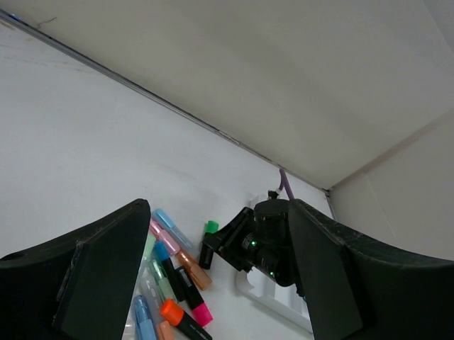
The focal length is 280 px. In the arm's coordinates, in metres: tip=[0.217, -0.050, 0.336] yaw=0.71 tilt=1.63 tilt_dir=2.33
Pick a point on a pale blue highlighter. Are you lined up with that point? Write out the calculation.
Pale blue highlighter: pixel (159, 216)
Going straight down, the gripper lands at: (63, 333)
Offset right in the image ≈ 0.087 m
Offset up in the image ≈ 0.205 m
Image right, in the arm's axes = (cos(yaw), sin(yaw)) = (cos(0.71), sin(0.71)) = (0.758, 0.652)
Image up, in the arm's axes = (-sin(yaw), cos(yaw)) = (-0.652, 0.758)
Move = offset right × image right + offset up × image up = 0.087 × (0.758, 0.652) + 0.205 × (-0.652, 0.758) = (-0.068, 0.212) m
Target = tip + move = (0.217, -0.050) + (-0.068, 0.212) = (0.149, 0.162) m
Distance to move = √((-0.068)² + 0.212²) = 0.223 m
Lined up (within 0.02 m)? 0.223 ≥ 0.02, so no
